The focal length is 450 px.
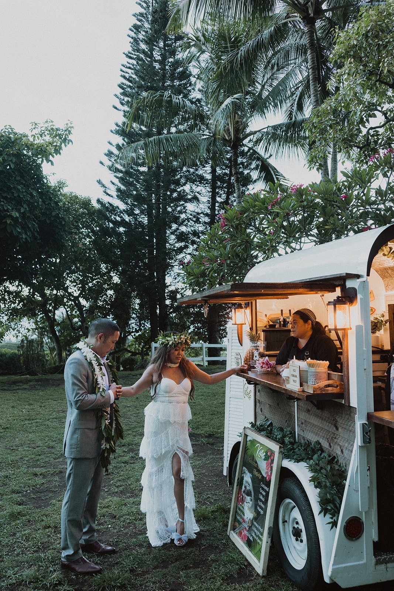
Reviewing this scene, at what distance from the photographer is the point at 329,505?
10.0ft

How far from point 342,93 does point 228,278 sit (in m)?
3.37

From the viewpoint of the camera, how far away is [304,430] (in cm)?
386

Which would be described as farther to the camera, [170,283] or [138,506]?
[170,283]

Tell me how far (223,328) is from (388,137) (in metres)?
17.8

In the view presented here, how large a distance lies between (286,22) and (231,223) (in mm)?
7342

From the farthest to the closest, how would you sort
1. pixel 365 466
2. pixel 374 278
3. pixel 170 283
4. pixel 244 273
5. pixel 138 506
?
1. pixel 170 283
2. pixel 244 273
3. pixel 374 278
4. pixel 138 506
5. pixel 365 466

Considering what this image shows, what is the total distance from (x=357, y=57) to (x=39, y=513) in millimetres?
7098

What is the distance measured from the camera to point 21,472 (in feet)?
21.2

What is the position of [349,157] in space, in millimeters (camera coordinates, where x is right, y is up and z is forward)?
(2620, 2357, 7754)

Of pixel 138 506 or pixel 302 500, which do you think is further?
pixel 138 506

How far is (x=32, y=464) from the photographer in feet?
22.5

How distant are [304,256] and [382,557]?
2578mm

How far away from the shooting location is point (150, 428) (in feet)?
13.9

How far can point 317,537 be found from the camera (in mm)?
3104

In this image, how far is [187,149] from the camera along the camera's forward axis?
14898 millimetres

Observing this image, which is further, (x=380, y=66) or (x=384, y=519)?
(x=380, y=66)

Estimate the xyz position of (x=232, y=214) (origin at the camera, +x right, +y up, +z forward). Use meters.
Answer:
(0.61, 1.41, 7.93)

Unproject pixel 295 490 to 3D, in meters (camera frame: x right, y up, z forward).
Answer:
(0.74, -1.47, 3.41)

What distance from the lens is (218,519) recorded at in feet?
15.7

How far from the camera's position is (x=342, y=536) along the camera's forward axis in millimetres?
2977

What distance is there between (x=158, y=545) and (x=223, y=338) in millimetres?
20295

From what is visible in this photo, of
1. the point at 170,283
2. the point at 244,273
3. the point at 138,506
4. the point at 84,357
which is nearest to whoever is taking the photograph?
the point at 84,357
